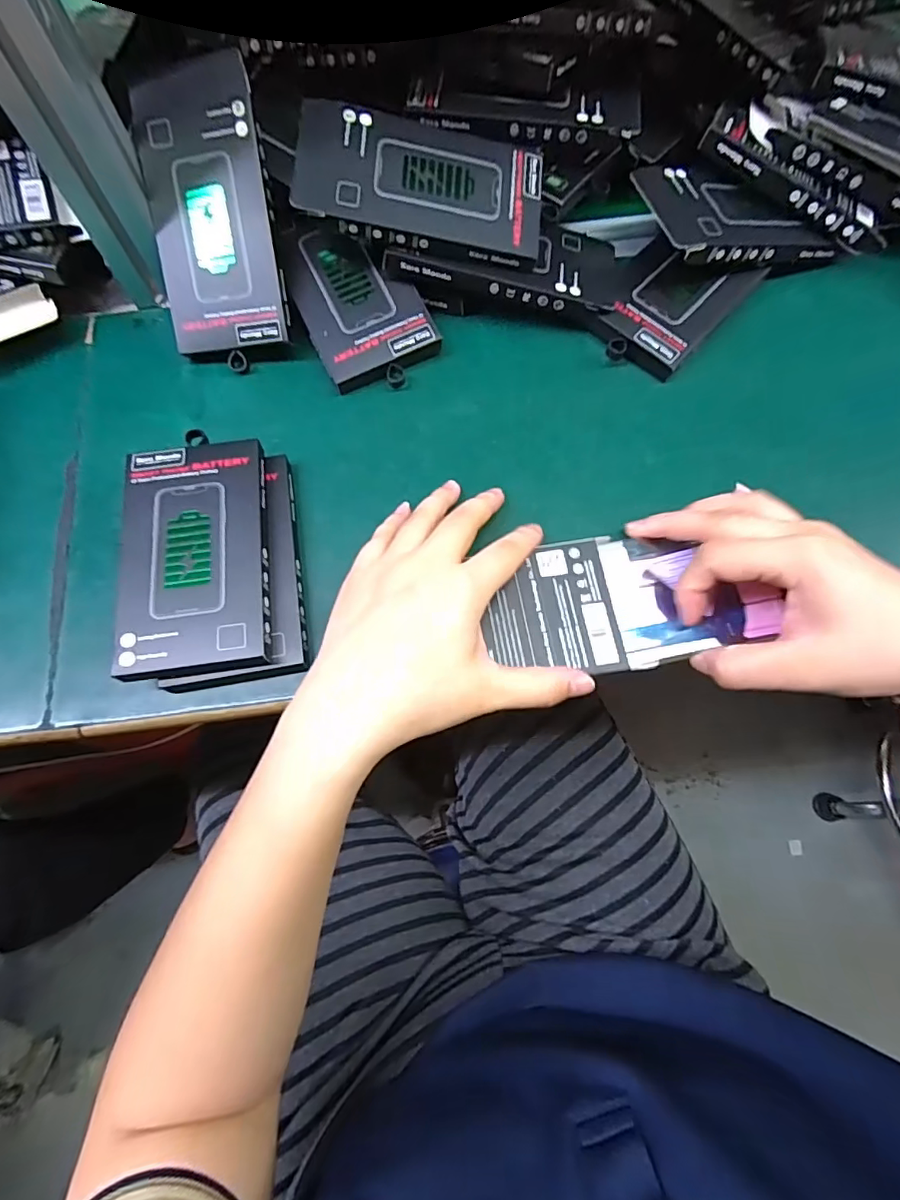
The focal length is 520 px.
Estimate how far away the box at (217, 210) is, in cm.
32.7
